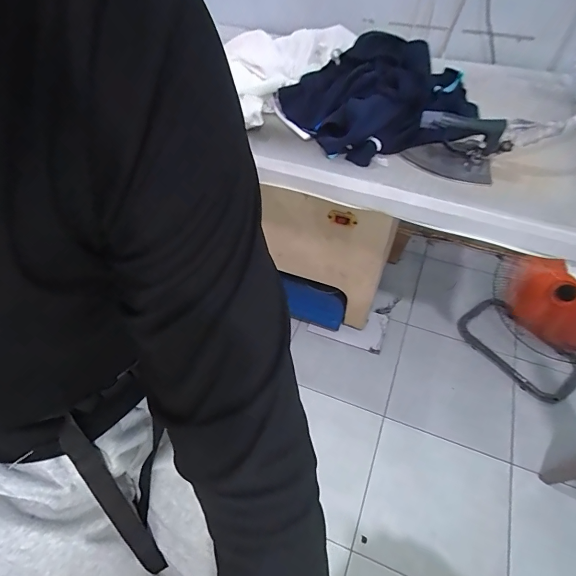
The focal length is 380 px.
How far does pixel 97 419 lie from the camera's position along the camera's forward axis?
39.4cm

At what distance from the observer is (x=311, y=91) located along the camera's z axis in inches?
42.03

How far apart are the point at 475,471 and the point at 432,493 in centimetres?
15.5

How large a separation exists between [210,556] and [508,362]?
1.40m

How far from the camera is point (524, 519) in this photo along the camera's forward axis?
1151 mm

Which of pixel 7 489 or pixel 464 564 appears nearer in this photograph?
pixel 7 489

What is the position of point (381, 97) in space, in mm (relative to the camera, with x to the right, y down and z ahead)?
(213, -433, 856)

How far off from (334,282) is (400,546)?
0.82m

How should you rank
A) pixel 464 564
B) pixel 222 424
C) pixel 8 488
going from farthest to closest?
pixel 464 564
pixel 8 488
pixel 222 424

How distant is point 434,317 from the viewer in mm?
1575

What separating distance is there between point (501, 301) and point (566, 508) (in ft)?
2.71

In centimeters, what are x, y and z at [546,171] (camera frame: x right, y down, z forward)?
(57.9, -26.0, 84.0)

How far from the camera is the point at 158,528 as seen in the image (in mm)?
468

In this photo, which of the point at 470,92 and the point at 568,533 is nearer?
the point at 568,533

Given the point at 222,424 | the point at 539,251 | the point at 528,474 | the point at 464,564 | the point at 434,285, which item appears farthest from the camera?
the point at 434,285

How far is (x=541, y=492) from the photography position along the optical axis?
117.7 centimetres

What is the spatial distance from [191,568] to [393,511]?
0.89 metres

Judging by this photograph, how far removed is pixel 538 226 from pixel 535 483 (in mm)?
929

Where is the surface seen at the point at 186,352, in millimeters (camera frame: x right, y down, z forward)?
(-51, 32, 189)

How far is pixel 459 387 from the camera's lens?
1.39 m

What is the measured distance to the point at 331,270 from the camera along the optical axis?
4.299 ft

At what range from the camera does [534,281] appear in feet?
5.17

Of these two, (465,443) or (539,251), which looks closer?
(539,251)
